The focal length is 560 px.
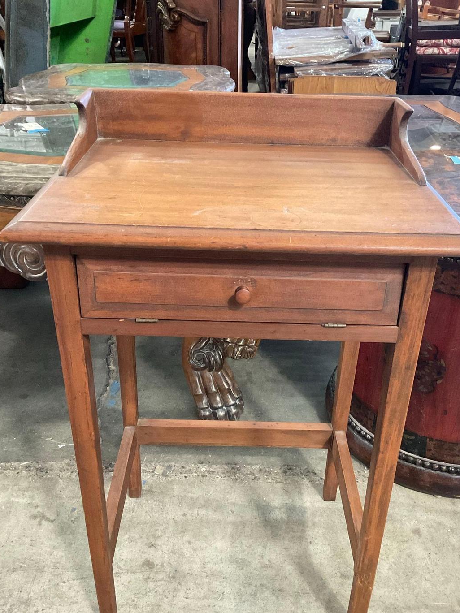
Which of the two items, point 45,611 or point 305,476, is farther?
point 305,476

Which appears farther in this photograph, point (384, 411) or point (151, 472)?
point (151, 472)

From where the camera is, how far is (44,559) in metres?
1.49

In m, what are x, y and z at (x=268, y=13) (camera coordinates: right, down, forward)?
(0.22, -1.67, 3.21)

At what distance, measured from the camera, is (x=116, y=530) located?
4.33ft

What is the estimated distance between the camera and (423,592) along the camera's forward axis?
1.41 meters

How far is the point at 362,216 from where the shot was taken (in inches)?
35.5

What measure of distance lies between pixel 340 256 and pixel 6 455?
4.73 ft

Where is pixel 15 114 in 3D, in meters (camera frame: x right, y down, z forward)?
(-0.76, -0.68, 2.00)

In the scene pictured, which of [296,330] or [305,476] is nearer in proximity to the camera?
[296,330]

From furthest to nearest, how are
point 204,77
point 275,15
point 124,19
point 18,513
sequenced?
point 124,19, point 275,15, point 204,77, point 18,513

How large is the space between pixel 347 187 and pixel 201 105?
1.30 ft

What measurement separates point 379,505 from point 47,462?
1.14 meters

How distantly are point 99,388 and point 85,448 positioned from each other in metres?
1.12

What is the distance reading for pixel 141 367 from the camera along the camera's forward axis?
2.32 meters

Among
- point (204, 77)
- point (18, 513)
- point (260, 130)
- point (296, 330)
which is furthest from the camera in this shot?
point (204, 77)

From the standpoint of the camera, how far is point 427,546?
1531 millimetres

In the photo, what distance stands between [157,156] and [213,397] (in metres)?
1.05

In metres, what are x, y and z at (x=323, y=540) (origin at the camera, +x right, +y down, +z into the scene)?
(0.26, 0.66, 1.55)

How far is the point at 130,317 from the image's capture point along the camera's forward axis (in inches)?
37.4

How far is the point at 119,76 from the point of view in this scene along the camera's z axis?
2.47m

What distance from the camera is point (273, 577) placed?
4.73 feet

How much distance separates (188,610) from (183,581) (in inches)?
3.3
